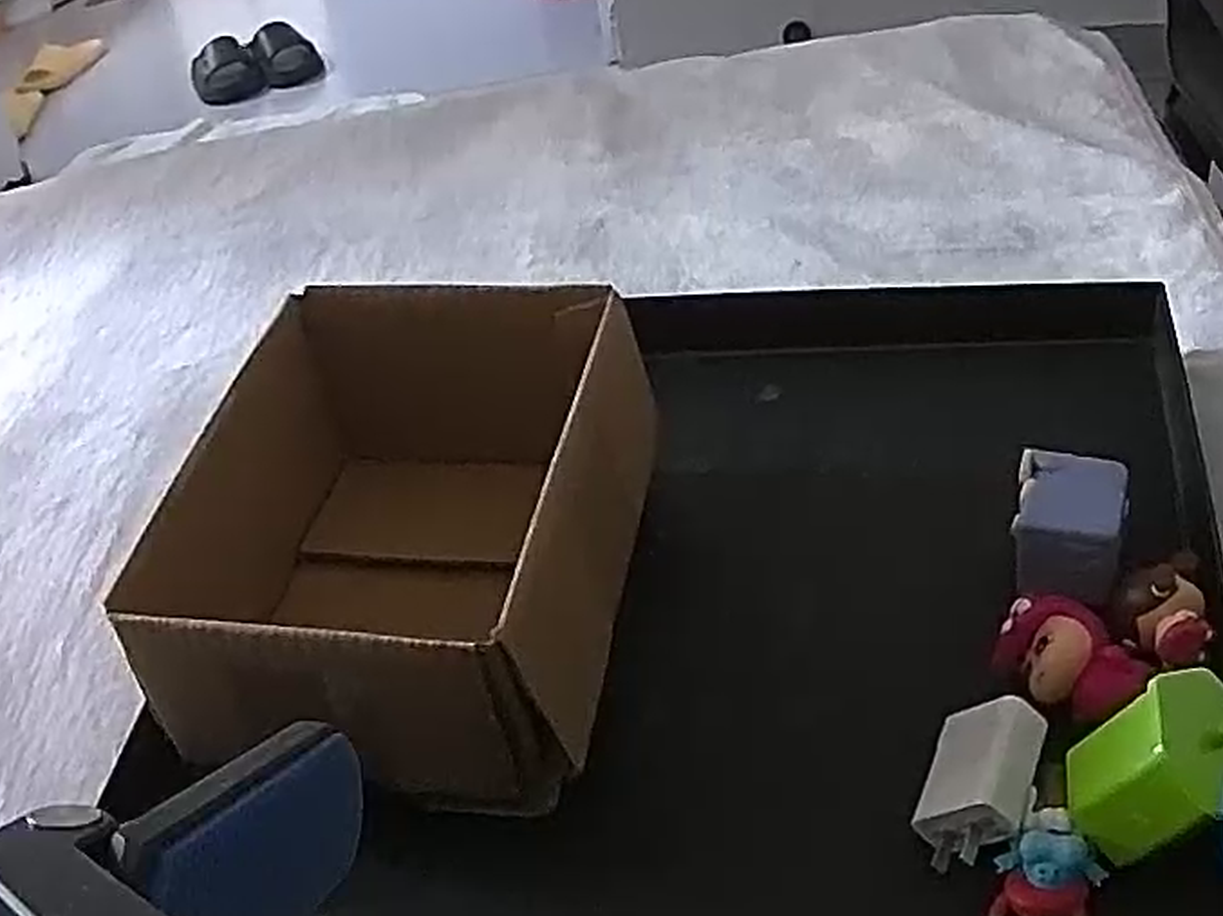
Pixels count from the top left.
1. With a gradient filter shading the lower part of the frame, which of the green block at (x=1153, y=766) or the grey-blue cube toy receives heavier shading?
The green block.
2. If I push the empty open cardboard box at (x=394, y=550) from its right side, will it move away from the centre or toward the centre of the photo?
Away from the centre.
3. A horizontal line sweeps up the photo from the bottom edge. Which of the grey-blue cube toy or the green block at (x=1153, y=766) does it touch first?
The green block.
